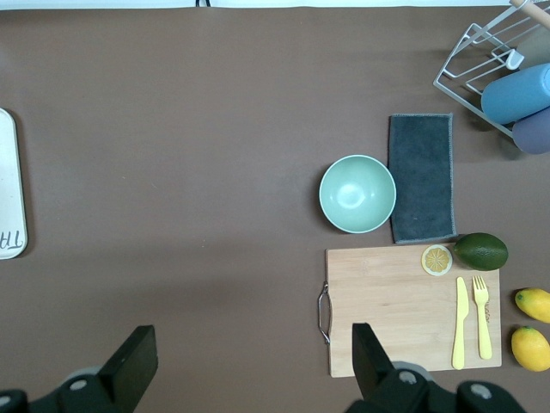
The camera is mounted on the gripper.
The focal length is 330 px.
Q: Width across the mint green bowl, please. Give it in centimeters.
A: 13.2 cm
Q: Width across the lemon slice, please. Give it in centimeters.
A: 5.9 cm
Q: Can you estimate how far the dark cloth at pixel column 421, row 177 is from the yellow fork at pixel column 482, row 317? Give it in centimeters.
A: 28.7 cm
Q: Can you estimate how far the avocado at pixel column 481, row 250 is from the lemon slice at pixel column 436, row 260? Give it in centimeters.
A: 7.8 cm
